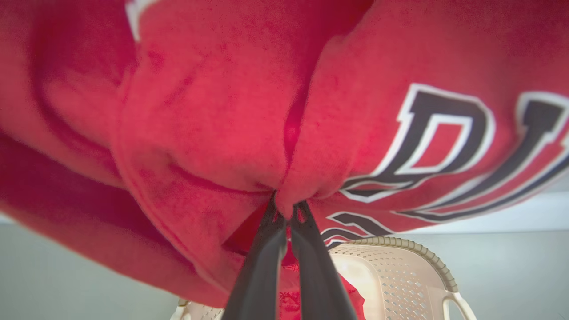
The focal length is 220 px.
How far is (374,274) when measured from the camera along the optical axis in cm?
28.7

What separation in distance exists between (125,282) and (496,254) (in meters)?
0.613

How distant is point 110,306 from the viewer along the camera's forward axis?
290 mm

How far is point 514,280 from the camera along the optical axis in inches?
14.13

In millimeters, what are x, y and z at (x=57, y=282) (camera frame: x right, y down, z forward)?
(-335, 184, 292)

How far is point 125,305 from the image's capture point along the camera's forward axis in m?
0.292

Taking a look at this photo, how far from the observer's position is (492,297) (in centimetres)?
34.6

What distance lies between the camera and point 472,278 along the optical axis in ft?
1.155

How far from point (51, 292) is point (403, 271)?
481mm

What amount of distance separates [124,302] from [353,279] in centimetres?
32.7

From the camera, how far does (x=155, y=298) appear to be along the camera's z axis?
0.298 m

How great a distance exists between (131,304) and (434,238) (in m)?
0.479

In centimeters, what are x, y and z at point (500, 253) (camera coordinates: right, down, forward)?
(38.7, 17.4, 37.2)

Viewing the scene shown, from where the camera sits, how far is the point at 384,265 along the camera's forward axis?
259 millimetres

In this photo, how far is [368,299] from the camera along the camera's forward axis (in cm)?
29.5

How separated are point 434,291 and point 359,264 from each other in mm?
103

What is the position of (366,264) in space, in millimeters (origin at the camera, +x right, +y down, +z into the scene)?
(109, 145, 291)

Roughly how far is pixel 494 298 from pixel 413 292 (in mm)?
258
